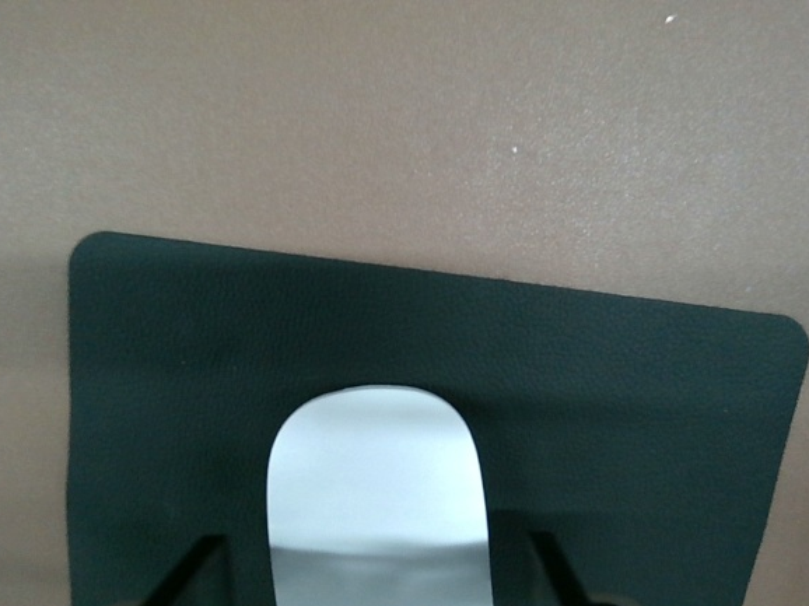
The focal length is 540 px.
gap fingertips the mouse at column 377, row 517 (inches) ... 1.1
